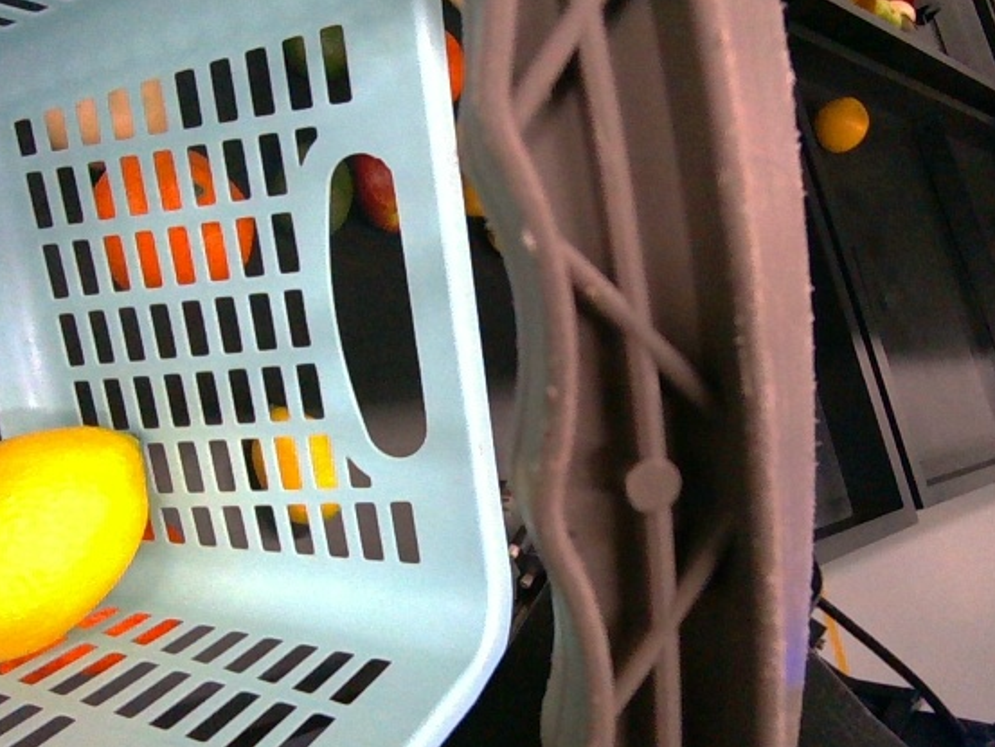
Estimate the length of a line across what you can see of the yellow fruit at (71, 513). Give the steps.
Actual size ≈ 7.2 cm
Endpoints: (71, 429), (71, 627)
Apparent size = 627 − 429 = 198 px
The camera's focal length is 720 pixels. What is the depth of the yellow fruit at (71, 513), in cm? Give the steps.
Distance from the camera = focal length × actual size ÷ apparent size = 720 × 7.2 ÷ 198 = 26.2 cm
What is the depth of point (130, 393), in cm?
28.5
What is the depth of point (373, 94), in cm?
22.3
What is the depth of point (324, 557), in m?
0.272
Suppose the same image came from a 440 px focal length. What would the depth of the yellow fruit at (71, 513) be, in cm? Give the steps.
Distance from the camera = focal length × actual size ÷ apparent size = 440 × 7.2 ÷ 198 = 16.0 cm
